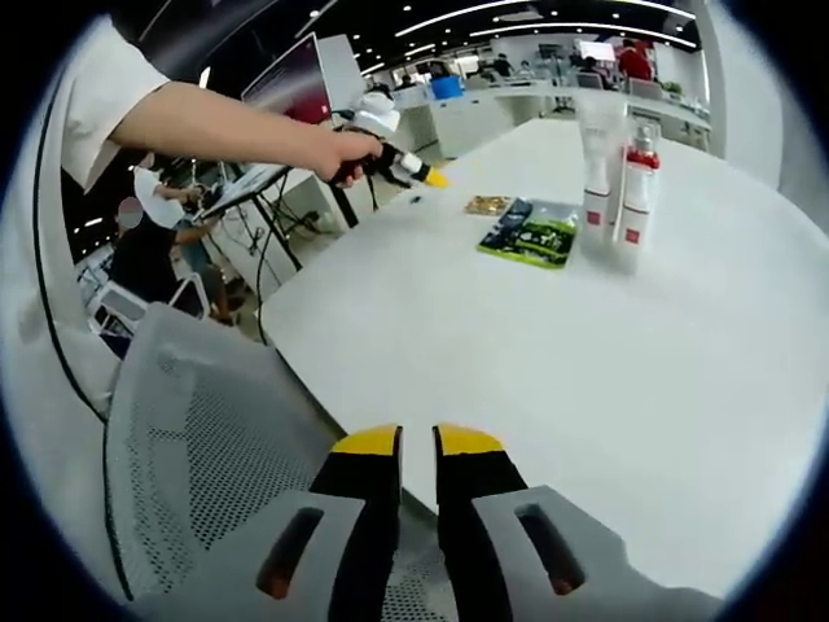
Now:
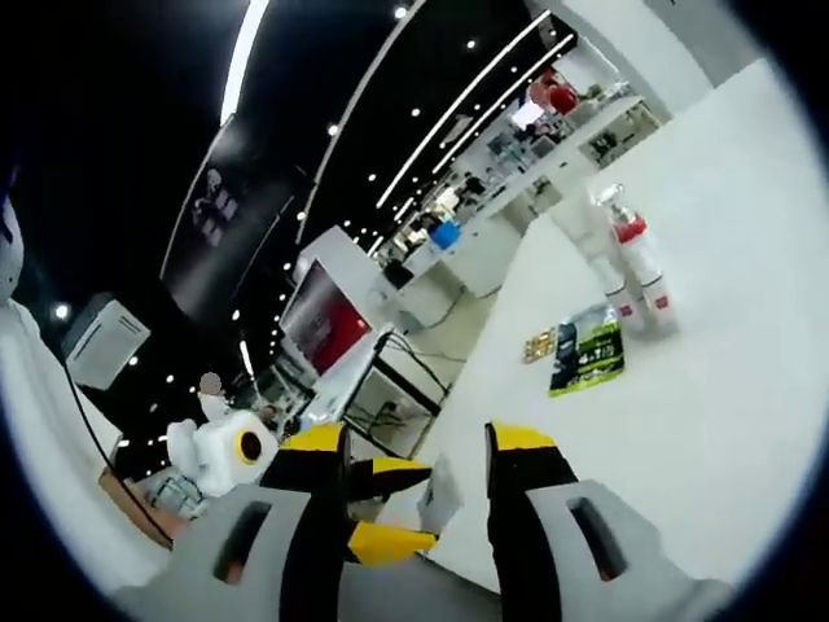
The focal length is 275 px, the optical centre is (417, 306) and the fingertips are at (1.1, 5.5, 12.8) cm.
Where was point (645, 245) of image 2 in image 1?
[650, 178]
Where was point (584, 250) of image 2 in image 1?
[588, 145]
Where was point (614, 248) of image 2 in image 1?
[618, 161]
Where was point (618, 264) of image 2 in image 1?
[612, 175]
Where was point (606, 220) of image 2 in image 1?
[626, 135]
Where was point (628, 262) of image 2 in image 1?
[623, 180]
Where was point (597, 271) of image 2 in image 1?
[590, 165]
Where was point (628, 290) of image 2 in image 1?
[608, 202]
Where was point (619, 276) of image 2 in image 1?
[607, 185]
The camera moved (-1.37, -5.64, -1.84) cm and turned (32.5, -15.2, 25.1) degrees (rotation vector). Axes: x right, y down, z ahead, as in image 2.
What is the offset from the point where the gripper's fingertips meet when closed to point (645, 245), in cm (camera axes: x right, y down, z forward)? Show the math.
Match in image 1: (650, 178)
Lens distortion: too large to triangulate
Depth by eye ≈ 19.5 cm
Right of the camera ≈ 22.5 cm
Down from the camera ≈ -5.9 cm
From the fingertips = (right, down, depth) - fingertips = (22.5, -5.9, 19.5) - (1.1, 5.5, 12.8) = (21.4, -11.4, 6.7) cm
Would closing now pinch that exact spot? no
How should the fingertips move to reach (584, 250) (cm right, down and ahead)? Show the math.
Match in image 1: (588, 145)
Lens distortion: too large to triangulate
Depth by eye ≈ 25.8 cm
Right of the camera ≈ 18.5 cm
Down from the camera ≈ -6.1 cm
From the fingertips = (right, down, depth) - fingertips = (18.5, -6.1, 25.8) - (1.1, 5.5, 12.8) = (17.4, -11.6, 13.0) cm
Would closing now pinch that exact spot? no
